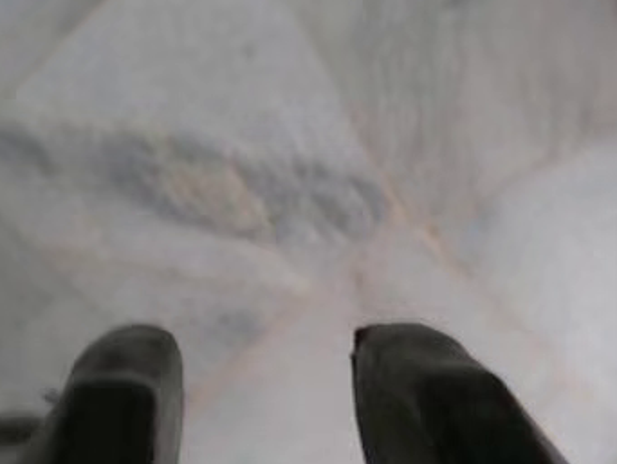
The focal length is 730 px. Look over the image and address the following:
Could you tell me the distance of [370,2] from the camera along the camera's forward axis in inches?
27.12

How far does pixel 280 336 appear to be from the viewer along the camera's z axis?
644 millimetres

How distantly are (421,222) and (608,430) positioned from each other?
25.1 centimetres

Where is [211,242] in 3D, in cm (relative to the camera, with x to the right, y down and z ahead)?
(-8.6, 1.0, 64.9)

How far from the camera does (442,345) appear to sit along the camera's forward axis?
88 mm

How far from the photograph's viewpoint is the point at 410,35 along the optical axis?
688 millimetres

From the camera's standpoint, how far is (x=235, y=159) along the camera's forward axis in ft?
2.165

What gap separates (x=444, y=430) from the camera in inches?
2.63

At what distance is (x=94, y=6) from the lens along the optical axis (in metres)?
0.668

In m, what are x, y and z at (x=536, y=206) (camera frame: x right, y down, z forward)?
(0.202, -0.021, 0.680)

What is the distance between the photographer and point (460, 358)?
0.082 m

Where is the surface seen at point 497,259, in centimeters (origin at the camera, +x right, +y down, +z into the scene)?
(16.7, 2.6, 67.1)

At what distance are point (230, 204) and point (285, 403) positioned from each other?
0.182 m

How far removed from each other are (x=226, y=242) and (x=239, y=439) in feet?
0.570

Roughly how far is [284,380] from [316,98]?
0.829 ft

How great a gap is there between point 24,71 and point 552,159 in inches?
18.91

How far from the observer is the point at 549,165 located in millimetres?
685

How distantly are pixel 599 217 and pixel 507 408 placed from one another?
2.168ft
